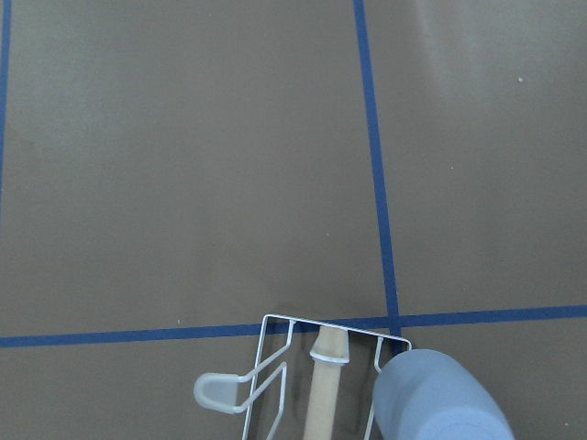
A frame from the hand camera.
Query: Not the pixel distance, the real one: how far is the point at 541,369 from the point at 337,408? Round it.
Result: about 18 cm
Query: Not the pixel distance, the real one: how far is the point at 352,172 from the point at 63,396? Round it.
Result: about 35 cm
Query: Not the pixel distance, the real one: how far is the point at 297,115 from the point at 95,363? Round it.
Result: about 31 cm
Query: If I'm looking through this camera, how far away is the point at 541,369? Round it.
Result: about 36 cm
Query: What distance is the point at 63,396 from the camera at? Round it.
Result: about 41 cm
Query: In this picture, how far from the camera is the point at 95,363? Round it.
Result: about 41 cm
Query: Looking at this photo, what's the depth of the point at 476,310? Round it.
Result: about 37 cm
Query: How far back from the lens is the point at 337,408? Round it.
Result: about 37 cm
